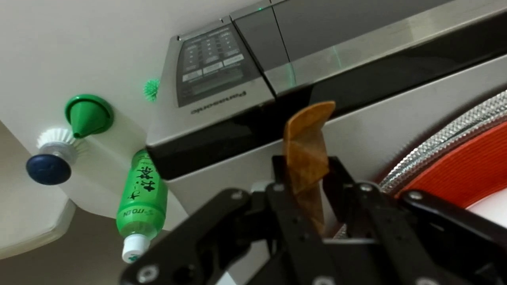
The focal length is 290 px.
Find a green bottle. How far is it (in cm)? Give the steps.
Pixel: (143, 203)
Endpoints: (120, 202), (165, 214)
Apparent size = √((165 - 120)² + (214 - 202)²) = 47 px
Real size ≈ 6.6 cm
Distance from the camera = focal length · real size / apparent size = 290 · 6.6 / 47 = 40.7 cm
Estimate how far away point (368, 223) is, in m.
0.100
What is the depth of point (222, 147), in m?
0.189
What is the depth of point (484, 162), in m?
0.215
